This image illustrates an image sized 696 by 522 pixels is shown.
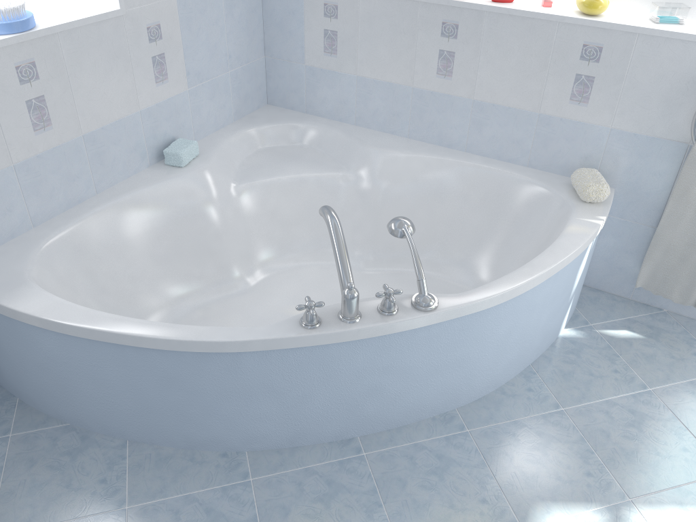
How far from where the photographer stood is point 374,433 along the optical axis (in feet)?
6.00

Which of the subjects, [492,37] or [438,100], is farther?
[438,100]

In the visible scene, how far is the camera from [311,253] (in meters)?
2.50

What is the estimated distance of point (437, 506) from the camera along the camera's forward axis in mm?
1636

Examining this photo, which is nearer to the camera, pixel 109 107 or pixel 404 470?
pixel 404 470

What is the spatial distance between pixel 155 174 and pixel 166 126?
20cm

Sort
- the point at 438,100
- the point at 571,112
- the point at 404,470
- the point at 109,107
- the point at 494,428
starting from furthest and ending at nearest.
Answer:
the point at 438,100 → the point at 571,112 → the point at 109,107 → the point at 494,428 → the point at 404,470

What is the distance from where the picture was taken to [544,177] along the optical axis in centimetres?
227

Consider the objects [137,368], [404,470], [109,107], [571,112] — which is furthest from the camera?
[571,112]

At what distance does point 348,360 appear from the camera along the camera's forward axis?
1.62 meters

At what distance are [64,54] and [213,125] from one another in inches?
29.9

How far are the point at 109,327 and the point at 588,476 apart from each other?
1.38 metres

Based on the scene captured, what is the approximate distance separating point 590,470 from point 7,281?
1.74 metres

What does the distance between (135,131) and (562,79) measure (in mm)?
1516

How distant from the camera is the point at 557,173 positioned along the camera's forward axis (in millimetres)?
2286

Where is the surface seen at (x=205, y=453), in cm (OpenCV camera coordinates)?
(-41, 56, 175)

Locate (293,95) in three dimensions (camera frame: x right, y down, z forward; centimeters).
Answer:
(-25, -74, 271)

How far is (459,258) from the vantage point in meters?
2.43

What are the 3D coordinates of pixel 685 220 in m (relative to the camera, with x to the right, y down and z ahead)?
(1.17, -0.14, 2.08)

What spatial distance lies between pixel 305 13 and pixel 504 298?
4.89 feet

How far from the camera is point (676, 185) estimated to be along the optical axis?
2.03 metres

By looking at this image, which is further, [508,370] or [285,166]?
[285,166]

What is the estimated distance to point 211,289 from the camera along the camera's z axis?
7.53 ft
